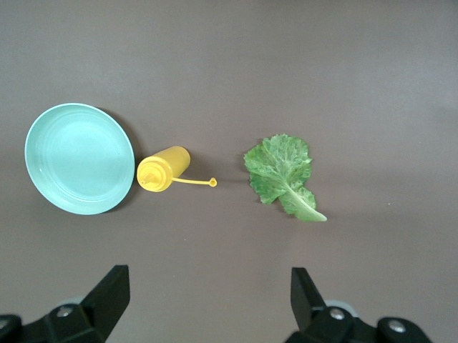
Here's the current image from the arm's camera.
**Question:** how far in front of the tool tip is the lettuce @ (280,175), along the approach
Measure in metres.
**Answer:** 0.313 metres

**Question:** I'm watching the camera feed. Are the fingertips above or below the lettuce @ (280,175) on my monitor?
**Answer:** below

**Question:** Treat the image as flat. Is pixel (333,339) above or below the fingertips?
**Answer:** below

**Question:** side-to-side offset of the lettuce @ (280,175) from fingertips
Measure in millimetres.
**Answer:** right: 99 millimetres

